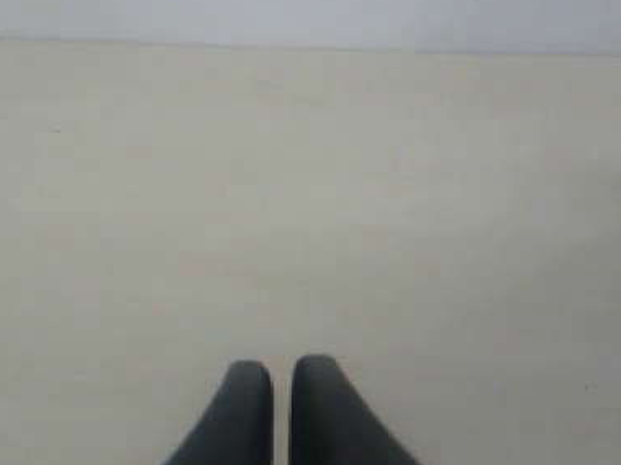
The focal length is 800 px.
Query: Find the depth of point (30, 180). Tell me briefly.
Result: Somewhere near 48.3 cm.
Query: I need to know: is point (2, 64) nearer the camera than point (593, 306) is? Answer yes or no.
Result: no
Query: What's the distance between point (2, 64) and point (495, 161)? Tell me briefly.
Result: Estimated: 38.1 cm.
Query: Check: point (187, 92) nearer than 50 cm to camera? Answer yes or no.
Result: no
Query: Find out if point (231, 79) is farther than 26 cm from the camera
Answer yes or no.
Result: yes
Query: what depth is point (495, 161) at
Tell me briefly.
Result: The depth is 51.3 cm.
